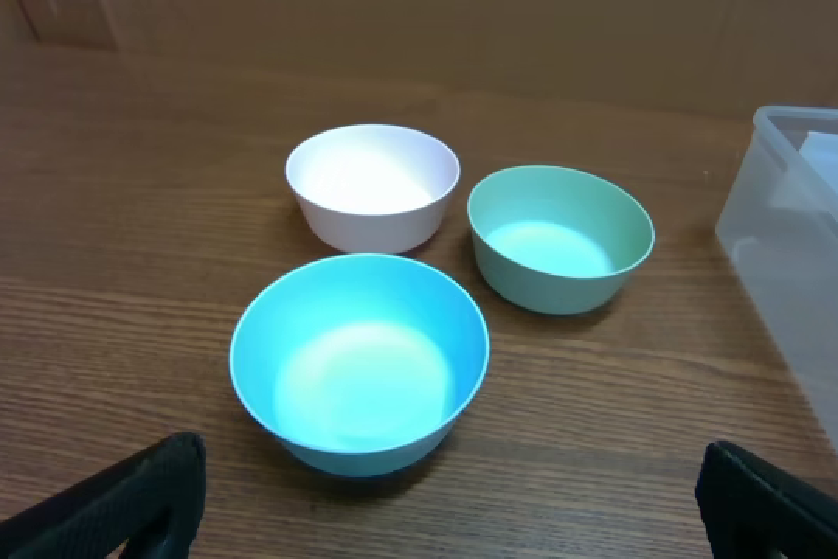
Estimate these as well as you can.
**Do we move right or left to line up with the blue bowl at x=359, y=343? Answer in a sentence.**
For the blue bowl at x=359, y=343, it's left.

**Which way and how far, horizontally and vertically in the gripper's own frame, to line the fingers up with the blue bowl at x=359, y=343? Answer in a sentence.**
Move 5.5 cm to the left and 8.9 cm down.

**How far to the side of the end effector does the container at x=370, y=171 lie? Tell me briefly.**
6.8 cm to the left, roughly.

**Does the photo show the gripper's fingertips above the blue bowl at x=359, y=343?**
No.

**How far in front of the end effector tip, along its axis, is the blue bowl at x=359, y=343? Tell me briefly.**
Close to 17.5 cm.

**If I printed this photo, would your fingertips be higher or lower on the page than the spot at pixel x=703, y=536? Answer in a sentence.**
The fingertips are higher in the photo.

